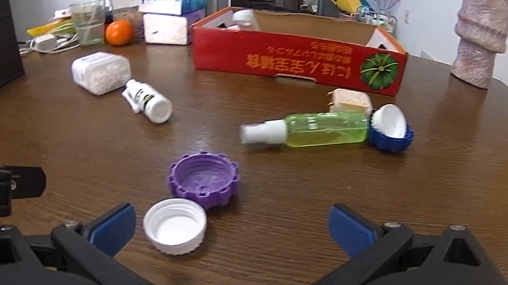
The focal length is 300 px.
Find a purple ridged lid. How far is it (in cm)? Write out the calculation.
Location: (204, 179)
Edge pixels: (173, 163), (237, 193)
Size in pixels = sqrt((237 - 173)^2 + (193 - 163)^2) = 71 px
Physical size: about 5.5 cm
Distance = focal length * physical size / size in pixels = 300 * 5.5 / 71 = 23.2 cm
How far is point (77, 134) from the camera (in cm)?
30.5
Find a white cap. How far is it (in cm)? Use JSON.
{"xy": [390, 120], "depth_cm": 28.6}
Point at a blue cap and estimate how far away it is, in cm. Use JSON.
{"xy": [394, 142], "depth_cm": 27.2}
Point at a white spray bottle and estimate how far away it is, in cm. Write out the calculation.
Location: (148, 102)
Edge pixels: (139, 113), (155, 89)
Size in pixels = sqrt((155 - 139)^2 + (113 - 89)^2) = 29 px
Physical size: about 3.3 cm
Distance = focal length * physical size / size in pixels = 300 * 3.3 / 29 = 34.1 cm
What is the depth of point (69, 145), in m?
0.286
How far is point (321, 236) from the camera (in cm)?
20.0
